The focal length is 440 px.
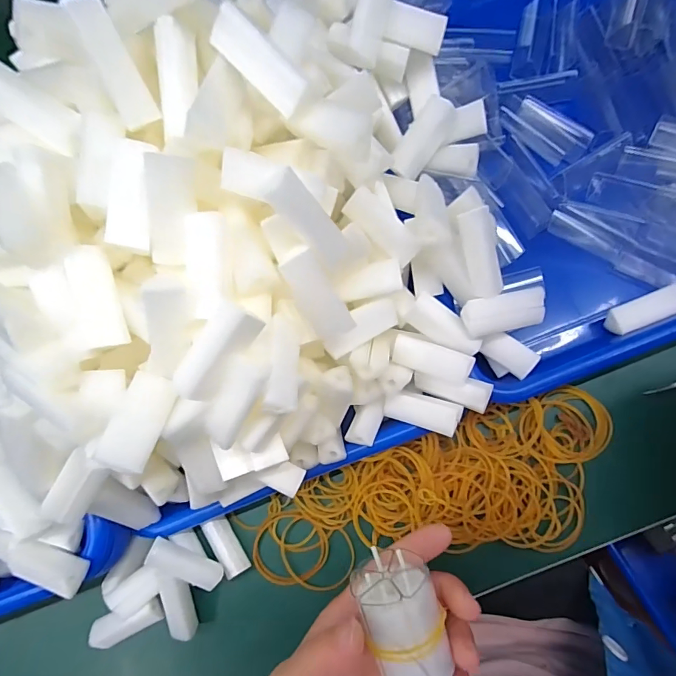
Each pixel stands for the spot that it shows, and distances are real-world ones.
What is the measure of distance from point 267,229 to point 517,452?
199mm

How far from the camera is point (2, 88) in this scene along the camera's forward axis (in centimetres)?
23.4

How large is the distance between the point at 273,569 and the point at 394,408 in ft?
0.452

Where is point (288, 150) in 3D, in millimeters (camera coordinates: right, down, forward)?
(-23, -87, 235)

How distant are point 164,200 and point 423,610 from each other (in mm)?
218

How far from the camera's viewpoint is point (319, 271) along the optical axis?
0.213m

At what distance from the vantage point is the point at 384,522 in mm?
275

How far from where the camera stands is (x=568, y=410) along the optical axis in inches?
11.20

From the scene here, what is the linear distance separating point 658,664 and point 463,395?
0.328 meters

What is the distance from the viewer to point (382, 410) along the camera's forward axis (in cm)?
27.1

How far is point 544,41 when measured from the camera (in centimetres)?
34.8

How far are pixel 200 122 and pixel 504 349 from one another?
0.642 ft

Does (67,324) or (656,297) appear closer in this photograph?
(67,324)

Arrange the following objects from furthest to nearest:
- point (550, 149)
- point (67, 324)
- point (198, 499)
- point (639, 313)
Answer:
point (550, 149)
point (639, 313)
point (198, 499)
point (67, 324)

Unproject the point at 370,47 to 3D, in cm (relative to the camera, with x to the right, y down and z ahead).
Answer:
(1.9, -15.1, 26.7)

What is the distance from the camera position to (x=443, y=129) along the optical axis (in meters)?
0.283

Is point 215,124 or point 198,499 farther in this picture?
point 198,499

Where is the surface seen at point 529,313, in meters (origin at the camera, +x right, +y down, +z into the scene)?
(0.111, -0.011, 0.254)

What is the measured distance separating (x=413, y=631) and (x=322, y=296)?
161 mm

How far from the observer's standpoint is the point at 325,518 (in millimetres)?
281

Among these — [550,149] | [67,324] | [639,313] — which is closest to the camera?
[67,324]

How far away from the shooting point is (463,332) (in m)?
0.255

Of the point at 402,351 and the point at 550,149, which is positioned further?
the point at 550,149
